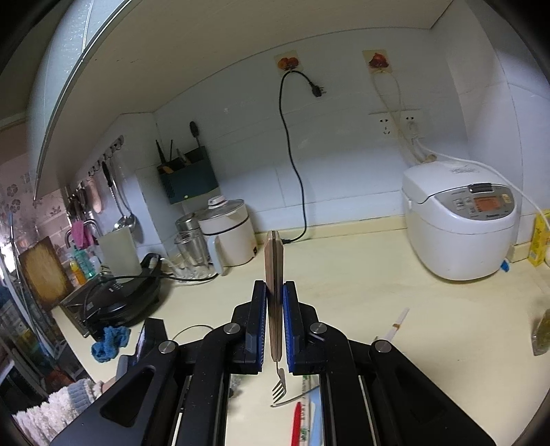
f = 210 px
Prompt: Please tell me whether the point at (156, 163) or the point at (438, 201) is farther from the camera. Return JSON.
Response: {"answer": "point at (156, 163)"}

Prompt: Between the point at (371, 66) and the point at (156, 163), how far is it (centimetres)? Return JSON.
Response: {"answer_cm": 84}

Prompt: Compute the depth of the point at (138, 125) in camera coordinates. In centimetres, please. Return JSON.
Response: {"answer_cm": 63}

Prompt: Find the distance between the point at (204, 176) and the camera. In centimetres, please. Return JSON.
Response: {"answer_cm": 69}

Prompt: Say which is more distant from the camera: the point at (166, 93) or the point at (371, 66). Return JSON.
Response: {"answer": "point at (166, 93)"}

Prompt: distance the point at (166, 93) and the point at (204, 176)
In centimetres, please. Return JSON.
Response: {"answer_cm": 37}

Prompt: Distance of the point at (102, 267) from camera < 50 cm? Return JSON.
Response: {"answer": false}

